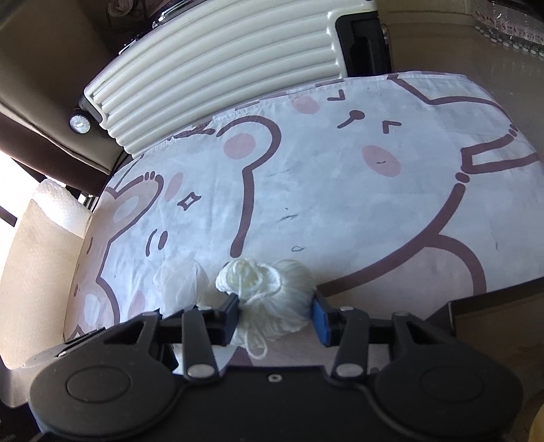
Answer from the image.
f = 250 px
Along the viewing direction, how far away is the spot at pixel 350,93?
about 0.278 m
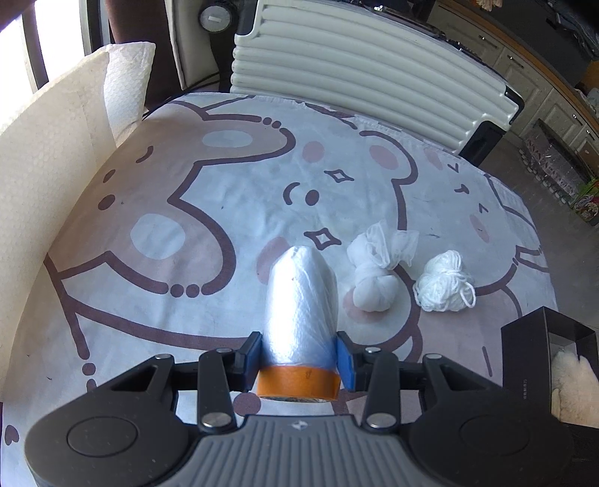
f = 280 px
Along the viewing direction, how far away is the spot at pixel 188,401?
about 0.188 m
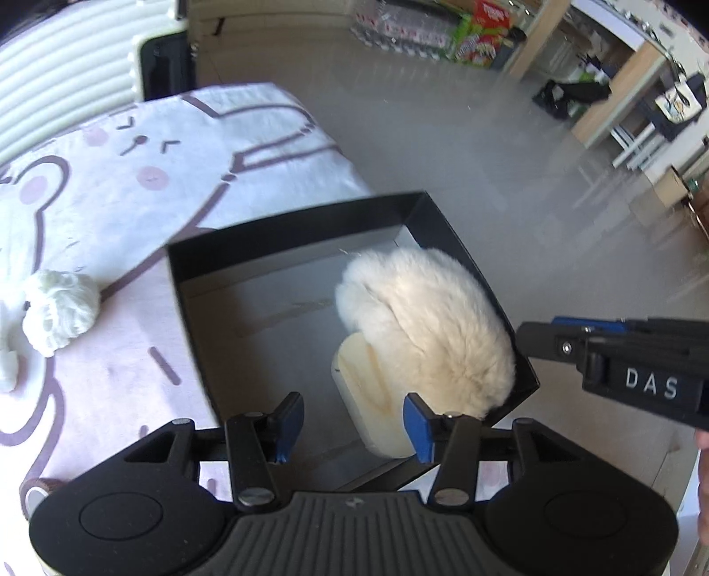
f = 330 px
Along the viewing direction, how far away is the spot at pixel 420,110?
about 0.762 m
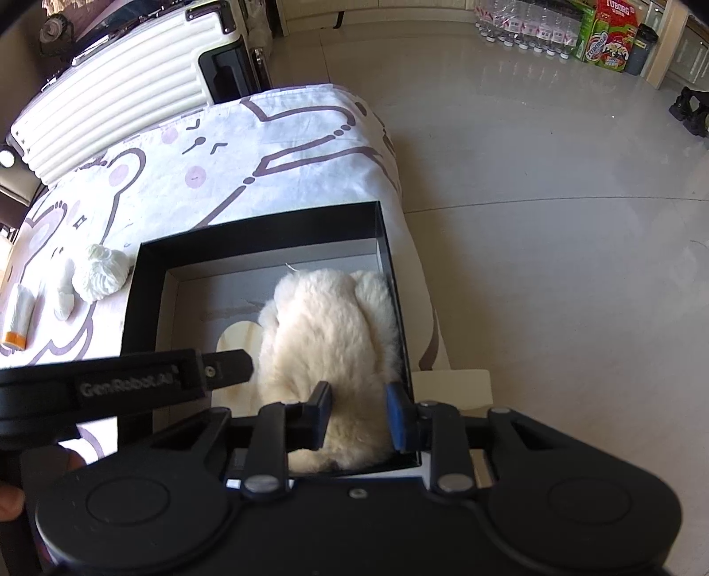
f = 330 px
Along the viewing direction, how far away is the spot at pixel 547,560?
about 0.033 m
